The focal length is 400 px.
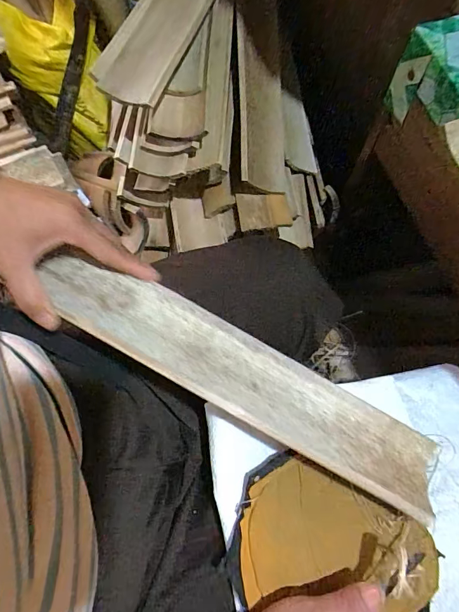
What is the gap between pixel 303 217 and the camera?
58.5 centimetres

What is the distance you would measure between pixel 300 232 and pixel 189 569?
430 mm

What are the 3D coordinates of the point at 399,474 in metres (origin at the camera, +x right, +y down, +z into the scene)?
(0.141, 0.139, 0.333)

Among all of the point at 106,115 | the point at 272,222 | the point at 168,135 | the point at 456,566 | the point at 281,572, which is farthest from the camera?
the point at 106,115

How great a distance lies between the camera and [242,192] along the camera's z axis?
1.804 feet

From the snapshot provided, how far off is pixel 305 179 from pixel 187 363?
404 millimetres

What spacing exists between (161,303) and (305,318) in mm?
230

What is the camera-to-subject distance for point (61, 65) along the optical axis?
31.36 inches

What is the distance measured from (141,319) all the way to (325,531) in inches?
9.07

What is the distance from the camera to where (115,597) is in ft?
0.945

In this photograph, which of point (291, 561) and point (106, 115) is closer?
point (291, 561)

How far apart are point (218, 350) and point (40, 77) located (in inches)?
31.19

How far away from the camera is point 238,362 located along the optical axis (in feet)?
1.132

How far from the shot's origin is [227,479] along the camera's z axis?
399 mm

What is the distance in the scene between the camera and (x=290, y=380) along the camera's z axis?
1.141ft

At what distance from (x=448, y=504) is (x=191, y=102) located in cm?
50.6

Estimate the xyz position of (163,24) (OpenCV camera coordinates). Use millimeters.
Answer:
(-76, -322, 461)

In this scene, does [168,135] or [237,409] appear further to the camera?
[168,135]

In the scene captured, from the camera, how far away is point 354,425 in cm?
34.4

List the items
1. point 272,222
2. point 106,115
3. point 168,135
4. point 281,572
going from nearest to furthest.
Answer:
point 281,572 → point 168,135 → point 272,222 → point 106,115

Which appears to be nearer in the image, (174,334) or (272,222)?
(174,334)

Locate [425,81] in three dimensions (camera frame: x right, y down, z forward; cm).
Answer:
(19.0, -21.7, 39.0)

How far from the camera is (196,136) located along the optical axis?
1.535 ft
